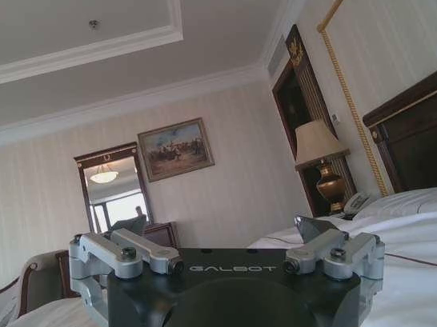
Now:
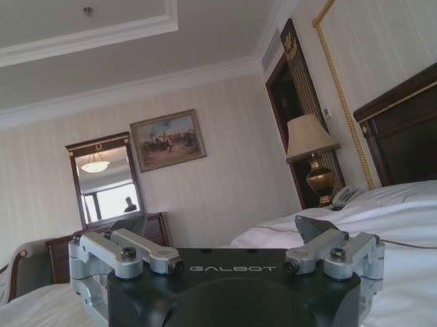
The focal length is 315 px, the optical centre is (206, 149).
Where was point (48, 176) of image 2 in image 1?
[57, 188]
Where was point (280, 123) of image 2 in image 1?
[288, 130]
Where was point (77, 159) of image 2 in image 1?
[85, 170]
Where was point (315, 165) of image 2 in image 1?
[325, 171]
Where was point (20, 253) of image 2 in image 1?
[30, 266]
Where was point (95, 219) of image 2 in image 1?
[105, 229]
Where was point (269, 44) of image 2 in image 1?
[274, 51]
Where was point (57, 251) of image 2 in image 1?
[67, 263]
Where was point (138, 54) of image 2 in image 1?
[144, 65]
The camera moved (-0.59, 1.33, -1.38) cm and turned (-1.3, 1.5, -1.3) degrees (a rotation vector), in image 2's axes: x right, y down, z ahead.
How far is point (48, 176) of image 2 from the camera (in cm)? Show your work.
In image 1: (57, 188)
Lens distortion: small
Without the rotation = (57, 188) rotated by (1.3, -1.5, 1.3) degrees = (46, 178)
Parallax in x = 46 - 48 = -2 px, too small to triangulate
Depth by eye ≈ 344.8 cm
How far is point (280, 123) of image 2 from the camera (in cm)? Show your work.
In image 1: (288, 130)
Lens distortion: small
Without the rotation = (288, 130) rotated by (1.3, -1.5, 1.3) degrees = (280, 125)
Parallax in y = 125 - 123 = 2 px, too small to triangulate
Depth by eye ≈ 356.4 cm
